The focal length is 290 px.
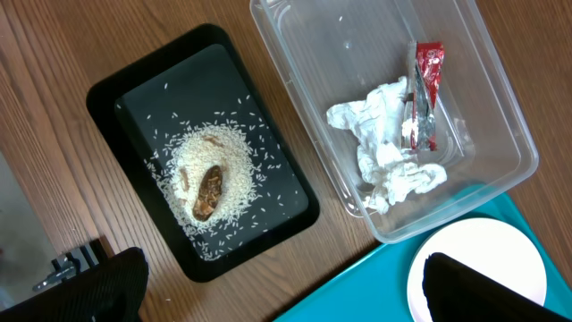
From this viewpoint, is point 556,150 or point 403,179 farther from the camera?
point 556,150

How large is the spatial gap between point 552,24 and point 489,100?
0.658 ft

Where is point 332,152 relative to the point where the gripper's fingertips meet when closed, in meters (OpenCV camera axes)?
(0.059, -0.046, 0.280)

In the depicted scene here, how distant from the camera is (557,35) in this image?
0.39m

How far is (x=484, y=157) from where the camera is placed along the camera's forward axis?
0.35 m

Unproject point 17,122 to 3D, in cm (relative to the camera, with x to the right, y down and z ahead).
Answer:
(-34.4, -5.1, 36.6)

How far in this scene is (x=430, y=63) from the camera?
0.33 m

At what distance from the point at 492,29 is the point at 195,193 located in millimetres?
450

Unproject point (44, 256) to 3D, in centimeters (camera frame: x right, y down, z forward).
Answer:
(-32.2, 12.5, 38.1)

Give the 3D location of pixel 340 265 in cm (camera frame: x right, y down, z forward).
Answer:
(7.4, 14.2, 39.8)

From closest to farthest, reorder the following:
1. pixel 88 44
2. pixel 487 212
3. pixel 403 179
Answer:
pixel 403 179
pixel 88 44
pixel 487 212

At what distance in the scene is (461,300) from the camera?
0.250ft

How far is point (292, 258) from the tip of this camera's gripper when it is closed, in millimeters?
316

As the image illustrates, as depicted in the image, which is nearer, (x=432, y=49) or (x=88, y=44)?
(x=432, y=49)

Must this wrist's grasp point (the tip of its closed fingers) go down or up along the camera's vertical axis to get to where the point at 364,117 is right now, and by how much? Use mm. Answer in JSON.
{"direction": "up", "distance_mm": 85}

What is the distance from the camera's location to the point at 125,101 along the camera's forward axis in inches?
14.49

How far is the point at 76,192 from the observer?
37.5cm

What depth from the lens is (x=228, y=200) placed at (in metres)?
0.38

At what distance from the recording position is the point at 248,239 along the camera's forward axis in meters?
0.39

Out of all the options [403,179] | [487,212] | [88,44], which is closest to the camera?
[403,179]

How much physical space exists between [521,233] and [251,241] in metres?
0.36

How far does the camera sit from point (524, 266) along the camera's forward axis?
39.9 cm

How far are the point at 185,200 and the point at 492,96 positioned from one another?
376mm

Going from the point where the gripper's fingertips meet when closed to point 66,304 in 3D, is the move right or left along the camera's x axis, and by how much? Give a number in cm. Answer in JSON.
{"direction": "left", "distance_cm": 4.6}

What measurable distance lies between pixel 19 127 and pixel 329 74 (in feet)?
1.32

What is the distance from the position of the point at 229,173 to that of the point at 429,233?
0.28 meters

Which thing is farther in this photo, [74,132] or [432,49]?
[74,132]
